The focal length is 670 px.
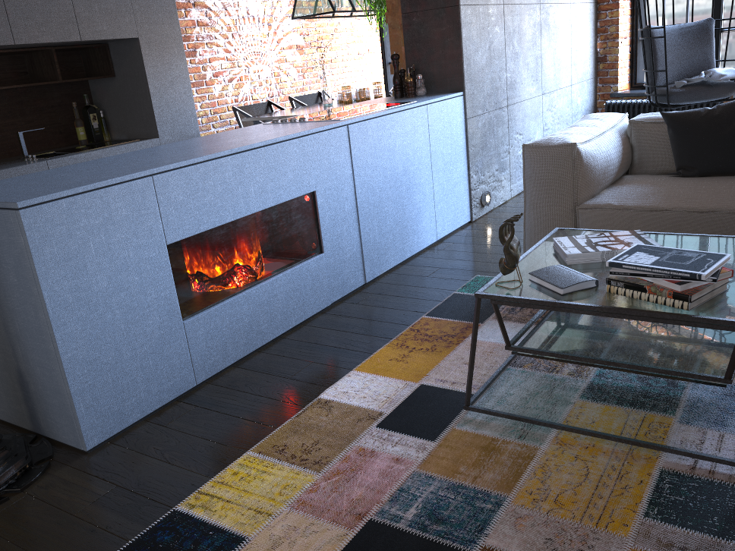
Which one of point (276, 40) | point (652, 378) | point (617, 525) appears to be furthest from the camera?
point (276, 40)

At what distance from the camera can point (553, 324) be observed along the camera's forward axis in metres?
2.29

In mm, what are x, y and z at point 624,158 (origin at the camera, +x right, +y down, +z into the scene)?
(1325, -604, 3485)

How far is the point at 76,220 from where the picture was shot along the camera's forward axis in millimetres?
2080

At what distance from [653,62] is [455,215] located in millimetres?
1666

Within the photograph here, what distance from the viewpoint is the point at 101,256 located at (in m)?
2.16

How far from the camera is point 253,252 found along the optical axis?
2.78 metres

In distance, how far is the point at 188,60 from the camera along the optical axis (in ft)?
20.3

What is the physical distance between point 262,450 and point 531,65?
402 centimetres

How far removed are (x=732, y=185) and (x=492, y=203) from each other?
1.87 metres

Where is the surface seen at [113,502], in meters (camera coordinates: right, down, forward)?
(-0.73, 0.65, 1.92)

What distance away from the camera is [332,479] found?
1.90m

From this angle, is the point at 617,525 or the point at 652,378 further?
the point at 652,378

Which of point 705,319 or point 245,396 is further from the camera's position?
point 245,396

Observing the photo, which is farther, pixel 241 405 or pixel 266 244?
pixel 266 244

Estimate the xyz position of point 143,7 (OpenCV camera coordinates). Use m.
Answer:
(-1.63, -1.95, 4.91)

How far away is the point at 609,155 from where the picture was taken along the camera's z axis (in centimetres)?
330

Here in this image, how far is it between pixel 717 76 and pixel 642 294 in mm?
3206

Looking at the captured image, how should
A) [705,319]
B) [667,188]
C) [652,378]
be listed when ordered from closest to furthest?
1. [705,319]
2. [652,378]
3. [667,188]

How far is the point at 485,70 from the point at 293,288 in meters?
2.29

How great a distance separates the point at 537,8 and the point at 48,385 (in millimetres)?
4430

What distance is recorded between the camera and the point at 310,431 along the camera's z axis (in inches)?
84.9

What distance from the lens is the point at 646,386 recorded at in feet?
7.21
